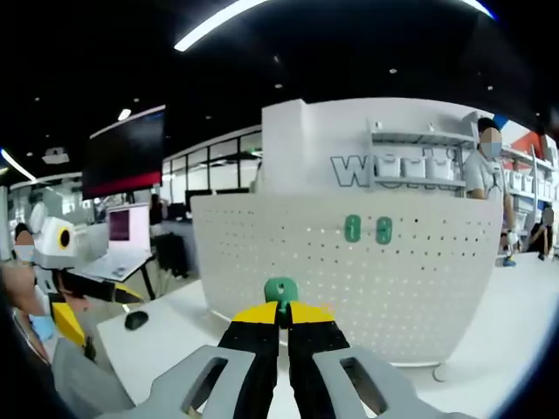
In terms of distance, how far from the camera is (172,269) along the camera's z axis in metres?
2.397

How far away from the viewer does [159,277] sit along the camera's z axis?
226.7cm

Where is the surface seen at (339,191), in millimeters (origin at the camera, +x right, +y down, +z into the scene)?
(858, -368, 2702)

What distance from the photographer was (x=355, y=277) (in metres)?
0.291

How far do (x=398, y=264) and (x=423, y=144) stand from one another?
8.749 feet

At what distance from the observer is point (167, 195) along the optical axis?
4.968m

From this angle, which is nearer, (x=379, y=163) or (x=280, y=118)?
(x=379, y=163)

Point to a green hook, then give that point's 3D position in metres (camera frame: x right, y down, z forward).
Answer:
(280, 291), at (-0.001, 0.053, 0.124)

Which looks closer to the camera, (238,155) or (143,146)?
(143,146)

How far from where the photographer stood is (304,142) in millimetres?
2625

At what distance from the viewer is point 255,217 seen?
14.71 inches

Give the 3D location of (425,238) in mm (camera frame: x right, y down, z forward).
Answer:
(225, 36, 226)

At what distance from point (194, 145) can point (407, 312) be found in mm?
5517

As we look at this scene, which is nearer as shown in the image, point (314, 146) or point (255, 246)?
point (255, 246)

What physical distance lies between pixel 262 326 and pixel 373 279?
0.266 m

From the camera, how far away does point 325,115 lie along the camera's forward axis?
2616mm

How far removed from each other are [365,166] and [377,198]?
8.334ft

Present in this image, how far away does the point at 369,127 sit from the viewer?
180.7 centimetres
